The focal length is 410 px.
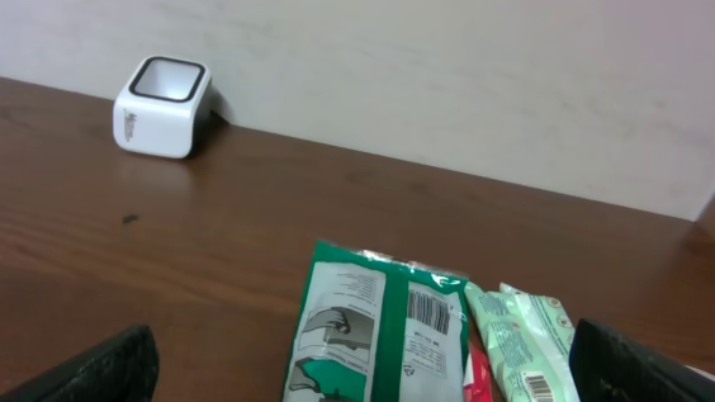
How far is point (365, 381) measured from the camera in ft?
0.832

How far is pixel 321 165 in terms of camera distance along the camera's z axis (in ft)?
1.836

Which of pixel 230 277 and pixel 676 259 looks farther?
pixel 676 259

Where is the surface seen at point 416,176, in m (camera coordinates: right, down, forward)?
(0.084, -0.034, 0.589)

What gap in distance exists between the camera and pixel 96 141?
492 mm

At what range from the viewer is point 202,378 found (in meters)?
0.261

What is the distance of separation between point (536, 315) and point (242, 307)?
0.775 ft

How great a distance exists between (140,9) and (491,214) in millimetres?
537

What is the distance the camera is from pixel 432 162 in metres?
0.634

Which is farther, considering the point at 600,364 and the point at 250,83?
the point at 250,83

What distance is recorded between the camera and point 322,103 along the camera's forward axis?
59.7cm

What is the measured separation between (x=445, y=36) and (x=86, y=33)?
1.605ft

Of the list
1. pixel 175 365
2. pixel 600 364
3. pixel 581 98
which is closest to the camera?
pixel 600 364

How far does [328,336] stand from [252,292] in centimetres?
9.3

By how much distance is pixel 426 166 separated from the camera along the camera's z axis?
62.8 centimetres

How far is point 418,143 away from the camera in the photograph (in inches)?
24.43

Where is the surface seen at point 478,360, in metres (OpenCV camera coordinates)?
(0.087, 0.115, 0.294)

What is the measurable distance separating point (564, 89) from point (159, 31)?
1.849 ft

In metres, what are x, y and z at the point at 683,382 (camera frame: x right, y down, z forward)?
(0.053, 0.029, 0.065)

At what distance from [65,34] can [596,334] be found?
2.324ft

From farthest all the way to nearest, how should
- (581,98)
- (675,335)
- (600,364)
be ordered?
(581,98) → (675,335) → (600,364)

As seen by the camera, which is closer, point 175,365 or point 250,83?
point 175,365

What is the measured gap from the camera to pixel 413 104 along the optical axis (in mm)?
593
